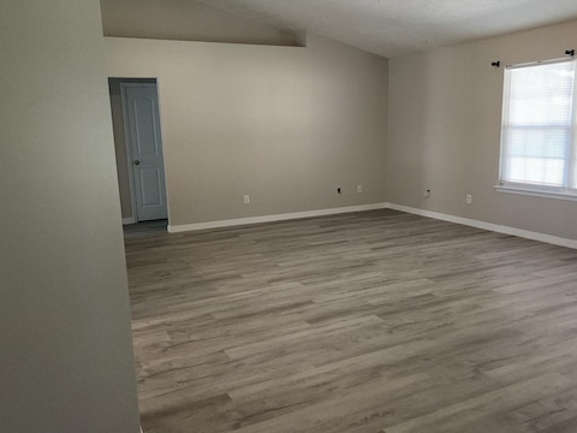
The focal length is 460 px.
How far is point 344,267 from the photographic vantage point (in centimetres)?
452

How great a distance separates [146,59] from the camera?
598 cm

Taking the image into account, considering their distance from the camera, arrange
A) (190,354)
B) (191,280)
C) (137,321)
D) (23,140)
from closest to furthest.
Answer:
1. (23,140)
2. (190,354)
3. (137,321)
4. (191,280)

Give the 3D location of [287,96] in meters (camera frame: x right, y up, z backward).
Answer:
(-0.01, 1.78, -6.87)

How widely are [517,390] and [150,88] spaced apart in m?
6.47

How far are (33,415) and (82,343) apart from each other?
8.8 inches

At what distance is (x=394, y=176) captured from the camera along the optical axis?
7667 millimetres

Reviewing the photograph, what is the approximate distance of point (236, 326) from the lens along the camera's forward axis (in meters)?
3.20

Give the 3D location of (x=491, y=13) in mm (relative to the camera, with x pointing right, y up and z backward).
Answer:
(2177, 2175, -4909)

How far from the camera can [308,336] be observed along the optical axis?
3.01 meters

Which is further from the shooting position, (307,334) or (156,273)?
(156,273)

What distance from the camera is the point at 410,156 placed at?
730cm

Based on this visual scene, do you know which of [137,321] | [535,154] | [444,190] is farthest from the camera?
[444,190]

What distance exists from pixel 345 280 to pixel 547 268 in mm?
1939

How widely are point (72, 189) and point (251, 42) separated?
600 centimetres

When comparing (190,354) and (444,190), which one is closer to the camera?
(190,354)

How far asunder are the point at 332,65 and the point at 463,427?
604cm

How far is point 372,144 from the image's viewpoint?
25.1 feet

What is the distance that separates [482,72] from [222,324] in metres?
4.73

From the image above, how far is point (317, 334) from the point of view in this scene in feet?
9.91

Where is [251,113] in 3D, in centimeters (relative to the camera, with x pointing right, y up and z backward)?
(-52, 148, -667)

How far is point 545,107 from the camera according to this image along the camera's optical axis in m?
5.20

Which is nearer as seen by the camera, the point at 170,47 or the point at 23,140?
the point at 23,140
